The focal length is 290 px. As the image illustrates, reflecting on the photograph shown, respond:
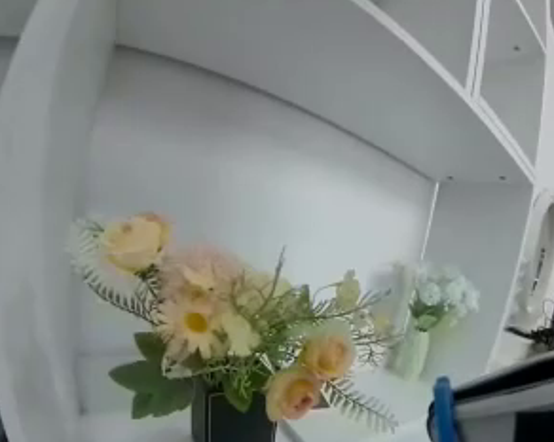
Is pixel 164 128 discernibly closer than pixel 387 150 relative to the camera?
Yes

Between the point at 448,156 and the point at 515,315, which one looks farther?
the point at 515,315

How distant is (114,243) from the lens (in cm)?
17.0

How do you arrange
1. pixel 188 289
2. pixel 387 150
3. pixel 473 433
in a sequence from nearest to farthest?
pixel 473 433
pixel 188 289
pixel 387 150

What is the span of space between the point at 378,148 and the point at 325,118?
14.0 cm

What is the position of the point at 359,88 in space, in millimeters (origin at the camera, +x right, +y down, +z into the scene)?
(104, -189, 396)

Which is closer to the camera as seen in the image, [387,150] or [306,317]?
[306,317]

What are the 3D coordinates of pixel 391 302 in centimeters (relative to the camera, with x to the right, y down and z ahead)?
(27.2, 18.9, 63.0)

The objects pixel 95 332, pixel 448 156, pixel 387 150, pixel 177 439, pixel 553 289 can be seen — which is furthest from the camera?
pixel 553 289

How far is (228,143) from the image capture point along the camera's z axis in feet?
1.539

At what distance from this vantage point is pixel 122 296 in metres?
0.199

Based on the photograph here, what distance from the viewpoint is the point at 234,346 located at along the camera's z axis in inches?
5.26

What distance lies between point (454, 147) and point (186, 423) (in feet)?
2.062

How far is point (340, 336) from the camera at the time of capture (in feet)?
0.556

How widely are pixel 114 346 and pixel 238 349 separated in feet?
1.169

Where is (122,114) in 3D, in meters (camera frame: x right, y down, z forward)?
(-0.213, -0.152, 0.407)

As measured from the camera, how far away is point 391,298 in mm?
630

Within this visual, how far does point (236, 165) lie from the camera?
1.560 ft

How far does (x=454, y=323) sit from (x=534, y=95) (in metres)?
0.538

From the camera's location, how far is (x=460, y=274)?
1.659ft

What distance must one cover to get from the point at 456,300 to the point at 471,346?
0.447ft

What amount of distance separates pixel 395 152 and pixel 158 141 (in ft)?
1.428

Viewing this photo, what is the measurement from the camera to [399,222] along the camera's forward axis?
0.626m
